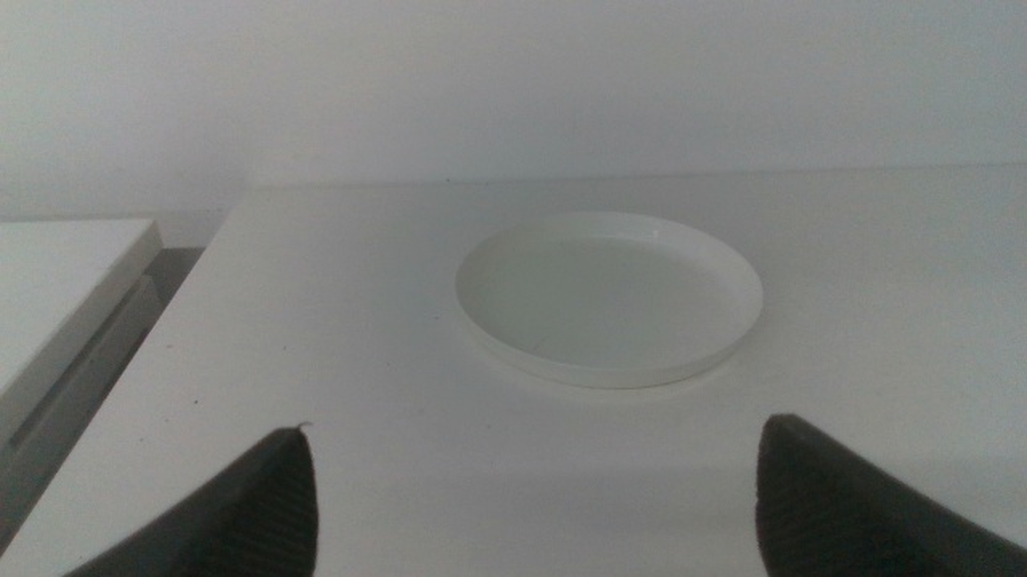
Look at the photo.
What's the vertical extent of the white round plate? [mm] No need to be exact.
18 millimeters
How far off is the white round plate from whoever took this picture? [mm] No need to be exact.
456 millimeters
